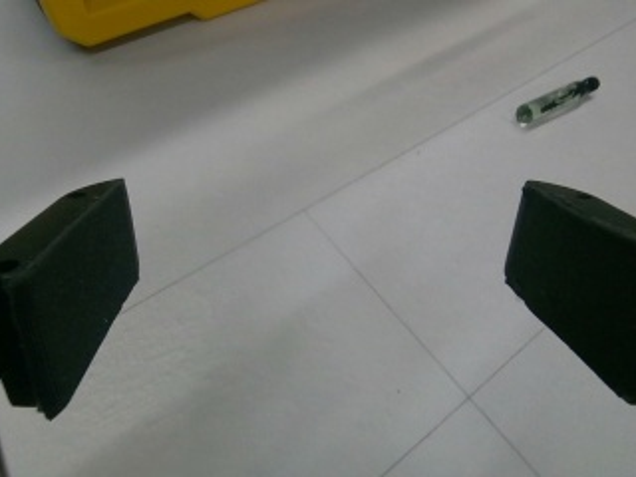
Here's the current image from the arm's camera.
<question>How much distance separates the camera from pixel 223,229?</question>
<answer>Around 17.3 centimeters.</answer>
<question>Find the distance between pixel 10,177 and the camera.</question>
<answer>Roughly 17.8 centimeters from the viewpoint.</answer>
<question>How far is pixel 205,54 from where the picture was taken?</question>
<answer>23.2 centimeters from the camera.</answer>
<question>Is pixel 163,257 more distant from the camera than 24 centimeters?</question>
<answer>no</answer>
